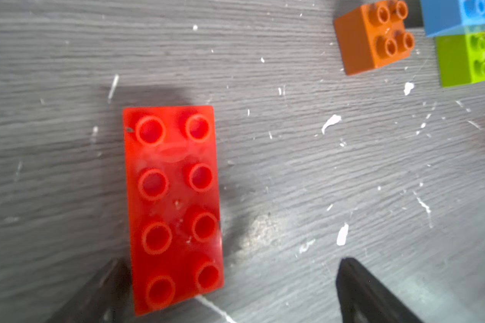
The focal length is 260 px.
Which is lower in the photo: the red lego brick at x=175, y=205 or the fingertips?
In the photo, the fingertips appear lower than the red lego brick at x=175, y=205.

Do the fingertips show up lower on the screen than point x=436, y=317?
No.

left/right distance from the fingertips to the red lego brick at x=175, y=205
Maybe 1.7 centimeters left.

